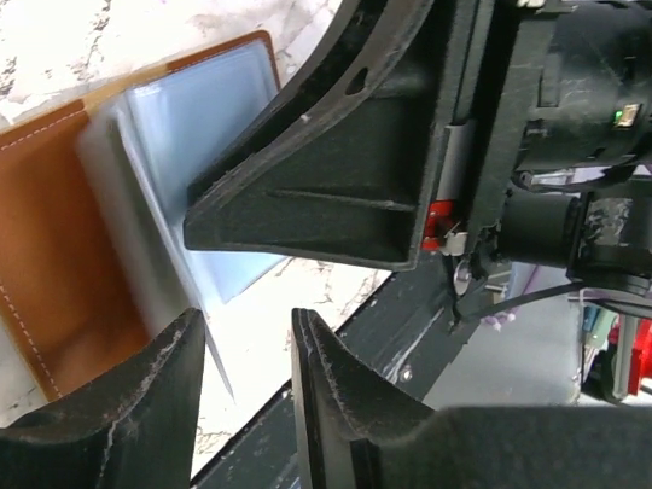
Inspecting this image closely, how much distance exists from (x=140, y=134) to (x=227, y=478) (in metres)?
0.174

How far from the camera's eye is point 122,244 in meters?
0.189

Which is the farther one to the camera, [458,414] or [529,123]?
[529,123]

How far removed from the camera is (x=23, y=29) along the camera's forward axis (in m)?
0.151

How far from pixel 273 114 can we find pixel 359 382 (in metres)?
0.123

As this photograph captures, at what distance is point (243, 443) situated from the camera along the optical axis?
26.1 cm

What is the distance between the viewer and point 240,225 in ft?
0.595

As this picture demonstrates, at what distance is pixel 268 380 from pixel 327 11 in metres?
0.191

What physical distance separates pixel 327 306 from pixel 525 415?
269 mm

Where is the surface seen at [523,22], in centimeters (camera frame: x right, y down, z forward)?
(5.0, -5.6, 13.8)

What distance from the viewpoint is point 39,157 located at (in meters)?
0.156

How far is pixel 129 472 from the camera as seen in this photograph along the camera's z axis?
0.212 feet

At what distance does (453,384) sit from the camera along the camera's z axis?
475mm

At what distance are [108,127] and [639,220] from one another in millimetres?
372

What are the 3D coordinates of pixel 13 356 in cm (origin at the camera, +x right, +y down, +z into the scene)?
(-10.3, 3.7, 16.1)

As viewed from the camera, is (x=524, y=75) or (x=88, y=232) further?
(x=88, y=232)

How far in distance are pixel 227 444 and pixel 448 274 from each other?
0.237 meters

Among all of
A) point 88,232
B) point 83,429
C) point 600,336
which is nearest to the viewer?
point 83,429

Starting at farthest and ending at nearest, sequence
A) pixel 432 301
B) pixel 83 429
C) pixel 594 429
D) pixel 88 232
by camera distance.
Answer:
pixel 432 301 > pixel 88 232 > pixel 83 429 > pixel 594 429

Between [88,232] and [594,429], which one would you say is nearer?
[594,429]

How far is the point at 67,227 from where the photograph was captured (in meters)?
0.168

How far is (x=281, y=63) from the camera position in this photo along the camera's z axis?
24.5 cm

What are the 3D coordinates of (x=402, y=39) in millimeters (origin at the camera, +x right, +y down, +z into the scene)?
(20, -54, 141)
